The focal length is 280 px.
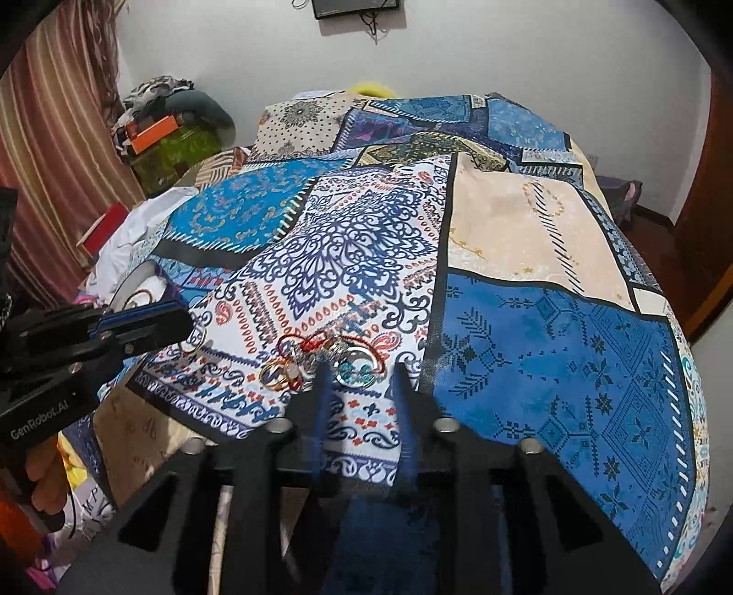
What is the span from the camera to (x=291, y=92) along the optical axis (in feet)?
3.987

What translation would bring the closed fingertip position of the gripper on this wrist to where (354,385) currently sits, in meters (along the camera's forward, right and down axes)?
(0.002, -0.002, 0.003)

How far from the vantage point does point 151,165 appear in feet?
3.927

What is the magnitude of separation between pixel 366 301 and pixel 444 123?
2.078 feet

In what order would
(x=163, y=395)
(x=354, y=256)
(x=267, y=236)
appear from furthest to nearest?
1. (x=267, y=236)
2. (x=354, y=256)
3. (x=163, y=395)

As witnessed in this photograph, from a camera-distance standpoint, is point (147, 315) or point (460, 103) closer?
point (147, 315)

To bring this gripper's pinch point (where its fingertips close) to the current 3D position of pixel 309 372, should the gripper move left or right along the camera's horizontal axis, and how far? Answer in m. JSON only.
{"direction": "left", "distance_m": 0.025}

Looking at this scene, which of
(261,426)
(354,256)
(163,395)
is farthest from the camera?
(354,256)

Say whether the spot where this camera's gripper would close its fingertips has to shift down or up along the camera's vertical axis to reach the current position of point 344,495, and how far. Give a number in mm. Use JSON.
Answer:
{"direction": "down", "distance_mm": 31}

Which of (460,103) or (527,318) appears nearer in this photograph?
(527,318)

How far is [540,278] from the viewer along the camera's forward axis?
0.162 meters

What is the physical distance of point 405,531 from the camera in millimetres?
71

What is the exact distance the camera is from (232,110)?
132.3 cm

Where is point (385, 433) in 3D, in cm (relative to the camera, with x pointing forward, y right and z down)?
(10.5, 1.1, 5.2)

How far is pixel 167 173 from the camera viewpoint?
1237mm

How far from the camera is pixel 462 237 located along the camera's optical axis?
20.5 centimetres

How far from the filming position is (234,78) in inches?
45.23

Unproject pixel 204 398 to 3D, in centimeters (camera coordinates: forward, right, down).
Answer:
(12.8, -8.1, 5.0)

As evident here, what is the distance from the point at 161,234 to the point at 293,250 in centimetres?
30.0

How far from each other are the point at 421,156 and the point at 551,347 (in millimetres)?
358

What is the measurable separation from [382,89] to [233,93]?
35.15 inches

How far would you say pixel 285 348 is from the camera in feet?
0.504

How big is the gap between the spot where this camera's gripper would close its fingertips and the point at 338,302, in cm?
5.1

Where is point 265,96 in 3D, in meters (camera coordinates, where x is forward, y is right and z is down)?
(1.247, -0.526, -1.189)

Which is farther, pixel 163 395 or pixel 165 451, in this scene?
pixel 163 395

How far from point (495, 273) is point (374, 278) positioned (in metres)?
0.081

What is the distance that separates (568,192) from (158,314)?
39.9cm
